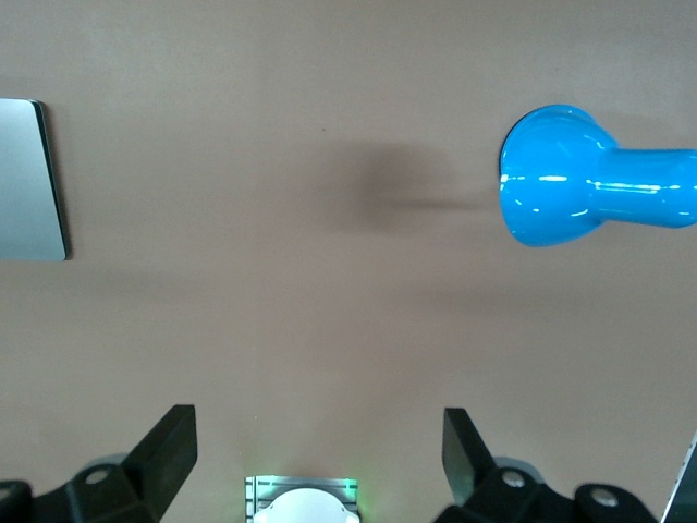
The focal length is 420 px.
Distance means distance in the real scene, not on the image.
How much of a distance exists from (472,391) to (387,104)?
1.528ft

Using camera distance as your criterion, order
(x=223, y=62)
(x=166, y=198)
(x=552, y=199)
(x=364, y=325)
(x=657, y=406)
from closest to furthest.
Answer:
(x=552, y=199)
(x=223, y=62)
(x=166, y=198)
(x=364, y=325)
(x=657, y=406)

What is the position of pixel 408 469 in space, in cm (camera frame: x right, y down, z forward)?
(10.1, 36.1, 73.5)

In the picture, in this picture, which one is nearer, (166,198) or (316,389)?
(166,198)

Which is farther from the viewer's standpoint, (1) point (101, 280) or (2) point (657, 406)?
(2) point (657, 406)

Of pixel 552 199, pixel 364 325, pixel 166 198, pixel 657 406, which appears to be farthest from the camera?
pixel 657 406

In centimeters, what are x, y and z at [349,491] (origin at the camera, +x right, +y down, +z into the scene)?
(-0.4, 40.8, 74.7)

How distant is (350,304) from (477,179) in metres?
0.255

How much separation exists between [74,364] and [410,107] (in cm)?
63.1

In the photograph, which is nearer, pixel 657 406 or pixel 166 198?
pixel 166 198

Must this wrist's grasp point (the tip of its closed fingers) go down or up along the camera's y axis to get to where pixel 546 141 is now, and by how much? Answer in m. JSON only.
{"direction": "up", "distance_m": 0.160}

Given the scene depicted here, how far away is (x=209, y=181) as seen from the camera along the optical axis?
1.870 ft

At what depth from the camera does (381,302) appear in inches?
24.93

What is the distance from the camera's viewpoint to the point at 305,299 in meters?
0.628

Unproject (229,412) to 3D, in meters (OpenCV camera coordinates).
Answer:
(-0.200, 0.244, 0.687)

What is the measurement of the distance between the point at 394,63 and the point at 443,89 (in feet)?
0.235

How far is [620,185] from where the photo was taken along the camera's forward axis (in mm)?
295

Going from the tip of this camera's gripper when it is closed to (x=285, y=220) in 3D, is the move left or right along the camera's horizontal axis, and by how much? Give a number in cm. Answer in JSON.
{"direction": "left", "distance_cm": 8.1}

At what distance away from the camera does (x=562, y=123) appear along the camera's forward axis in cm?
35.5

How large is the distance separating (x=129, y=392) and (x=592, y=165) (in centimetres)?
70.3

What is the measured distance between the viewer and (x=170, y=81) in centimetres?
52.9

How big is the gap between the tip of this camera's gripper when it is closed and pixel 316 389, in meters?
0.535

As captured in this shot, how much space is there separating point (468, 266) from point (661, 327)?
0.337 meters

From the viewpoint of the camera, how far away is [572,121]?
358 mm

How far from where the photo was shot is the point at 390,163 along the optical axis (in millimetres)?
571

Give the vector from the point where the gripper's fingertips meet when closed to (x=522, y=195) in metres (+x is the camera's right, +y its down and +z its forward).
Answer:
(0.152, -0.116, 0.183)

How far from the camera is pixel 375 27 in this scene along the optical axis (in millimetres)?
518
